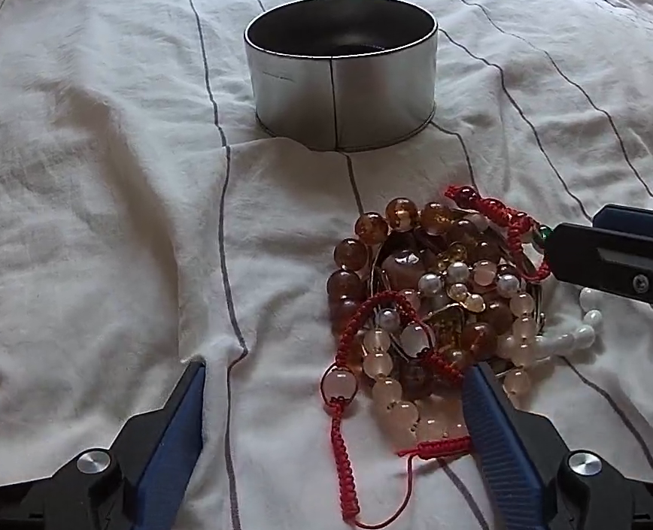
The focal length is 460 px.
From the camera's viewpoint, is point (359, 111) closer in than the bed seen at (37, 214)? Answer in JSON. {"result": false}
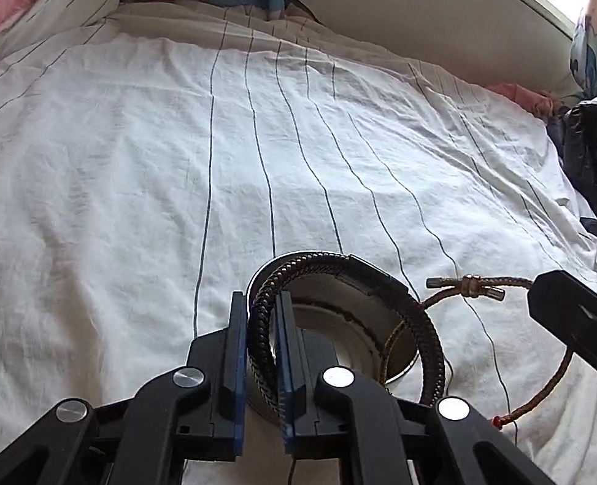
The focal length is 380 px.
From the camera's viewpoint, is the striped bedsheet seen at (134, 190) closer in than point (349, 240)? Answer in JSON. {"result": true}
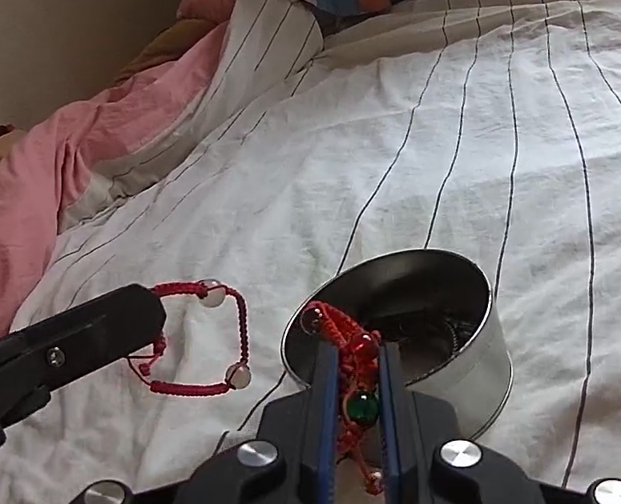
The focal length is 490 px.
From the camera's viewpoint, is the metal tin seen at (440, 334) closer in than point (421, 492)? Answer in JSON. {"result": false}
